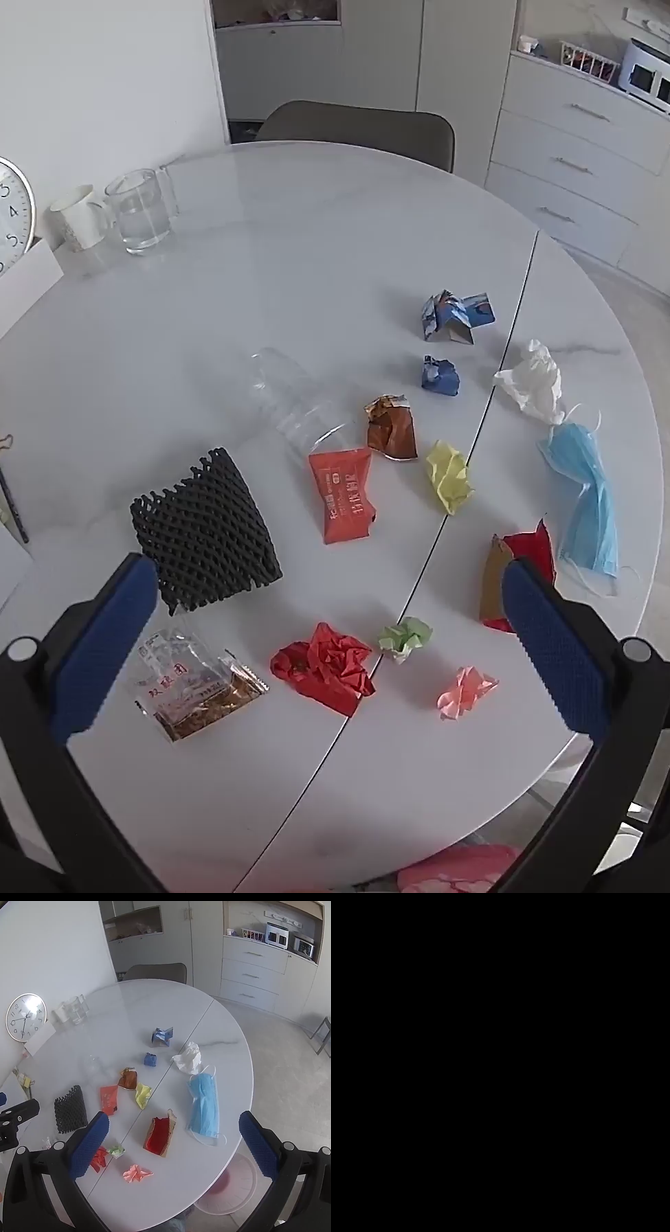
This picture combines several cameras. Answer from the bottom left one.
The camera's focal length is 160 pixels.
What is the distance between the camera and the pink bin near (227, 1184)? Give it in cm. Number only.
51.4
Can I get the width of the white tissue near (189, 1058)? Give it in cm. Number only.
7.5
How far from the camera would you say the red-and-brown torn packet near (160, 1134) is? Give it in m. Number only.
0.287
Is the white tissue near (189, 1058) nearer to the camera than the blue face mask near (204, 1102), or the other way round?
blue face mask
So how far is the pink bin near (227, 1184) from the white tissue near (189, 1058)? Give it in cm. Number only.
56.7
